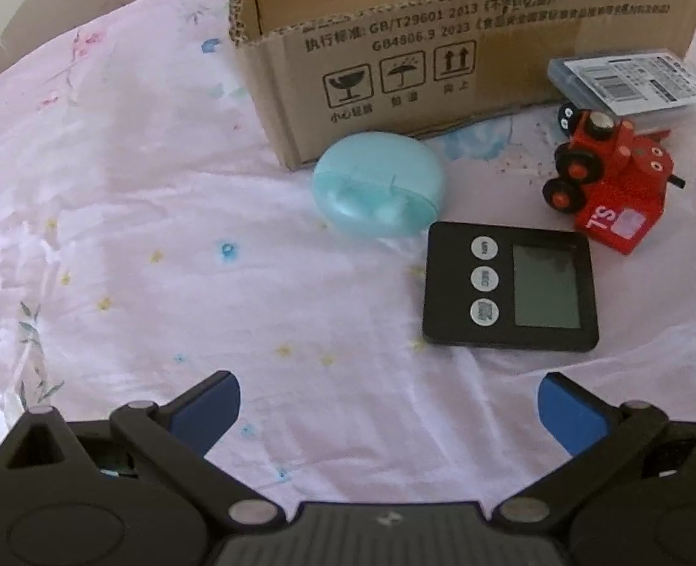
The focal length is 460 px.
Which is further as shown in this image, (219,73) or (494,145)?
(219,73)

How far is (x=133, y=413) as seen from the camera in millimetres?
90

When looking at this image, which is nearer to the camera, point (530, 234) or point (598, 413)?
point (598, 413)

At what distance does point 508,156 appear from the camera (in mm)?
206

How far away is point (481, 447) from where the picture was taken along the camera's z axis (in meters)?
0.15

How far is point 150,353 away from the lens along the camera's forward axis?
0.595 ft

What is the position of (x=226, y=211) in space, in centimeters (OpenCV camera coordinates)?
(-5.7, -3.3, 21.0)

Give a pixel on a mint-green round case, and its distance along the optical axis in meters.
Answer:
(377, 185), 0.181 meters

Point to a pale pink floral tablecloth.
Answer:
(116, 197)

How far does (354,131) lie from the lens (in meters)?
0.20

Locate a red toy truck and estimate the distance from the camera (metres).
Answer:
(612, 178), 0.151 metres

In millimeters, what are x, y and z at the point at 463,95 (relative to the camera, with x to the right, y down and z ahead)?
(53, -87, 198)

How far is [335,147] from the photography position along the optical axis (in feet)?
0.64

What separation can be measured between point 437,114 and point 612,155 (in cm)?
8.9

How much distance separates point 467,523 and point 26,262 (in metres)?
0.25

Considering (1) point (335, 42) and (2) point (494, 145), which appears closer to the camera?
(1) point (335, 42)

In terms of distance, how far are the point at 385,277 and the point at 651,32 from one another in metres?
0.19

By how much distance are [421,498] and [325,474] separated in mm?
34

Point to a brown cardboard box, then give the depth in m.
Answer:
[457, 54], 0.176 m

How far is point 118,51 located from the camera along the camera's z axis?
299mm

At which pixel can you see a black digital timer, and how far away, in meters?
[509, 295], 0.167 meters

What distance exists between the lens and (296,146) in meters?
0.20
